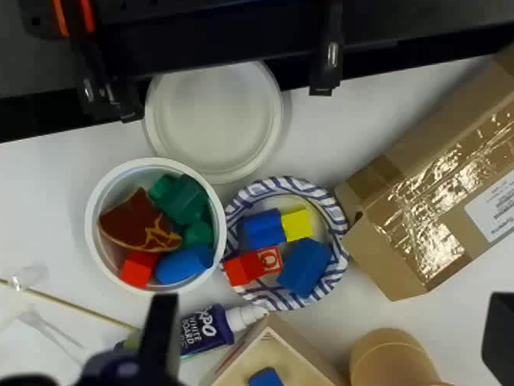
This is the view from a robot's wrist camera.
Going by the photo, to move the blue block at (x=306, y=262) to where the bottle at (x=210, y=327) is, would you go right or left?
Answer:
Left
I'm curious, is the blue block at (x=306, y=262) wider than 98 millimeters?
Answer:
No
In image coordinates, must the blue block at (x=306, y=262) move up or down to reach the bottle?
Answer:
Down
